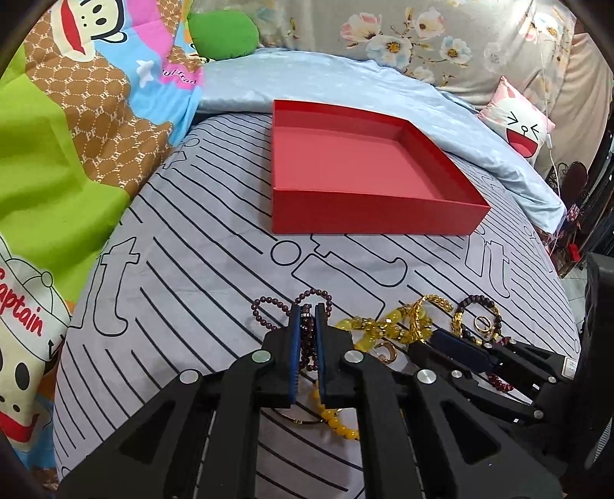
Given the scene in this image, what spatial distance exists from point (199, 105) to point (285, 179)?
0.857 feet

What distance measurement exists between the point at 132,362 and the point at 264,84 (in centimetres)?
50.5

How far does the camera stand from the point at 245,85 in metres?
0.377

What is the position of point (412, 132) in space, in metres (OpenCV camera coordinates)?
(0.184, -0.205, 0.349)

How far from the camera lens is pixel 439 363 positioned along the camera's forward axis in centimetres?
12.3

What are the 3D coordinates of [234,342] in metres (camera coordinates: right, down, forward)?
(-0.049, 0.063, 0.146)

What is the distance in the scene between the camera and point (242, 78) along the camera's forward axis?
1.390 feet

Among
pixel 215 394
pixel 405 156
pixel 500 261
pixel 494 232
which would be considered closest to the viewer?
pixel 215 394

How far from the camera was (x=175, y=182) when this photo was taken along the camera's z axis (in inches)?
9.11

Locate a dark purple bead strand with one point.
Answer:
(307, 338)

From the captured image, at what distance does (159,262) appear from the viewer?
0.171m

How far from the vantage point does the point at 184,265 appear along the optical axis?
0.174 m

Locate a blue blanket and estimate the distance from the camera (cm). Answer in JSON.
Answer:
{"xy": [307, 81], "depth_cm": 46.2}

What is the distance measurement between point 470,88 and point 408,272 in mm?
1293

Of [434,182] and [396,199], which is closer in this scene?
[396,199]

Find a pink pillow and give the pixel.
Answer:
[518,119]

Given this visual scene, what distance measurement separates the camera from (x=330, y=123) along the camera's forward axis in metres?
0.352

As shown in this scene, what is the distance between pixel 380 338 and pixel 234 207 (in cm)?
17.5

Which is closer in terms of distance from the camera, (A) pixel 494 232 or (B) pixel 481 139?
(A) pixel 494 232

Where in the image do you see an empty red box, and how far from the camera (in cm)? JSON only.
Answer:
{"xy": [357, 165], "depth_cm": 30.0}

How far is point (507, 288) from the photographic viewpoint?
8.17 inches

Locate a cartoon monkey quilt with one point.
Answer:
[58, 154]
